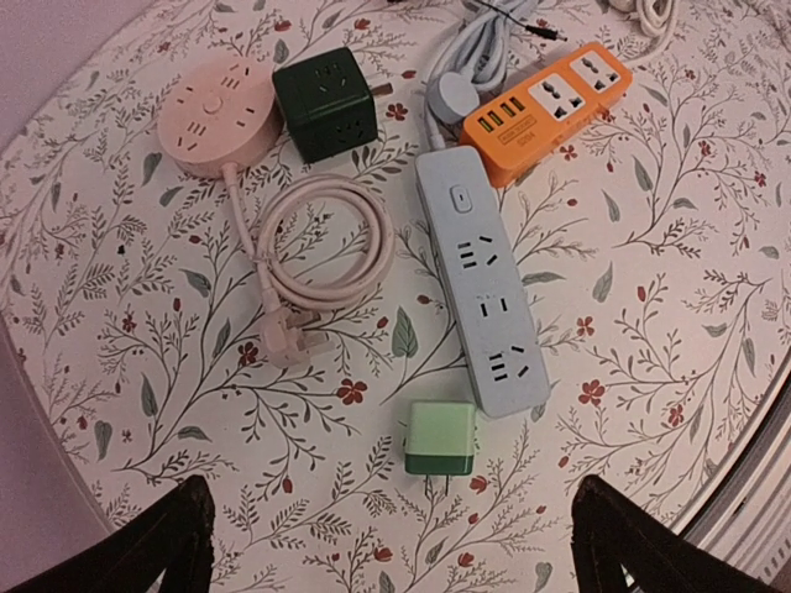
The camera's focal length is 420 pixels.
To widen the gap between the dark green cube adapter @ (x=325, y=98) and the grey power strip, which way in the picture should the dark green cube adapter be slid, right or left? -> Left
Is it accurate to tell a viewer of this photo that the dark green cube adapter sits on the right side of the grey power strip? -> No
